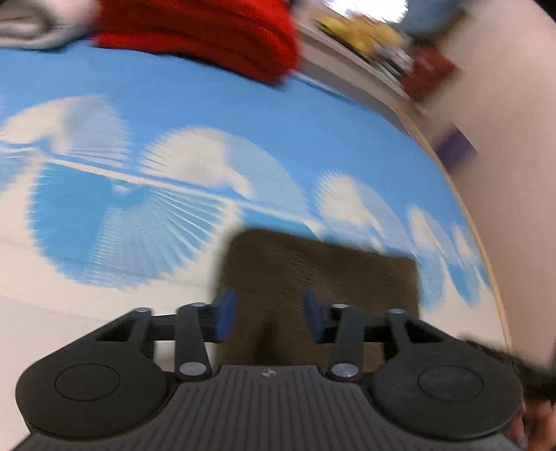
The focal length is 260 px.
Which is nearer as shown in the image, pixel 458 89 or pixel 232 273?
pixel 232 273

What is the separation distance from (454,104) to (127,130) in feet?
5.513

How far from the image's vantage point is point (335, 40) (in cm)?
105.2

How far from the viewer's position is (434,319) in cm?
44.2

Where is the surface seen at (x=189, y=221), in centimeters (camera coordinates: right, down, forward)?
(-10.4, -1.4, 31.4)

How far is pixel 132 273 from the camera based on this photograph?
0.809 feet

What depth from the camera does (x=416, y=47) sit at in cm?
114.4

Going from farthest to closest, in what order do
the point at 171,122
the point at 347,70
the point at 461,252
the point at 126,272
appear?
the point at 347,70
the point at 461,252
the point at 171,122
the point at 126,272

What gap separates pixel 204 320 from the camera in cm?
9.6

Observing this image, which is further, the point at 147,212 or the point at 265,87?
the point at 265,87

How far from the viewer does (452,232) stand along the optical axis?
725 mm

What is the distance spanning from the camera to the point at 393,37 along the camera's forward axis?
1.007m

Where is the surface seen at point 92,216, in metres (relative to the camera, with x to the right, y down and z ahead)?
(-0.211, -0.019, 0.251)

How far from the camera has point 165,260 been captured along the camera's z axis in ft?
0.893

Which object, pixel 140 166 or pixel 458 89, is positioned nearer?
pixel 140 166

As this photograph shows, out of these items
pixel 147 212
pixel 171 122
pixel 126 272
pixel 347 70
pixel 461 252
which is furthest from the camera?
pixel 347 70

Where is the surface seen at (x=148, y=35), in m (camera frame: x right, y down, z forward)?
(-0.295, -0.470, 0.429)

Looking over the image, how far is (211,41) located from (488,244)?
1482 millimetres

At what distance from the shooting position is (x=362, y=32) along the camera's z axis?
101.4 cm

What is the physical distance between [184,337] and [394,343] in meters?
0.069

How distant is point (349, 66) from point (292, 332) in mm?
1261

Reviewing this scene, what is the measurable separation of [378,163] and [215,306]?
0.705 m

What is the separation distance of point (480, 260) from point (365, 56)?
1143 mm
